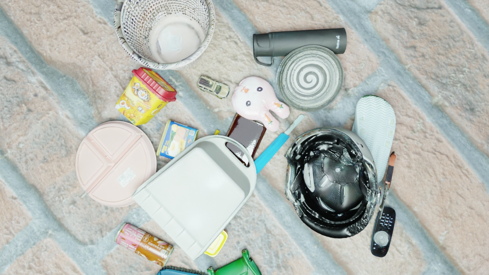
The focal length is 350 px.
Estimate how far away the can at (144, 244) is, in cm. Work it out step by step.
Opposite edges: (118, 230), (169, 257)
Real size ≈ 15.0 cm
Size in pixels = √((169 - 118)² + (257 - 230)²) = 58 px
Depth = focal length × real size / size in pixels = 350 × 15.0 / 58 = 90.5 cm
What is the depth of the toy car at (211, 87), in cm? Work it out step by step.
Opposite edges: (198, 80), (228, 94)
Real size ≈ 9.1 cm
Size in pixels = √((228 - 198)² + (94 - 80)²) = 33 px
Depth = focal length × real size / size in pixels = 350 × 9.1 / 33 = 96.5 cm
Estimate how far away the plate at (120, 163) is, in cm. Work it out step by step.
Opposite edges: (115, 120), (115, 206)
Real size ≈ 22.6 cm
Size in pixels = 206 - 120 = 86 px
Depth = focal length × real size / size in pixels = 350 × 22.6 / 86 = 92.0 cm
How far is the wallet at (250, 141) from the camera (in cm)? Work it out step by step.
Opposite edges: (259, 122), (241, 162)
Real size ≈ 11.7 cm
Size in pixels = √((259 - 241)² + (162 - 122)²) = 44 px
Depth = focal length × real size / size in pixels = 350 × 11.7 / 44 = 93.1 cm
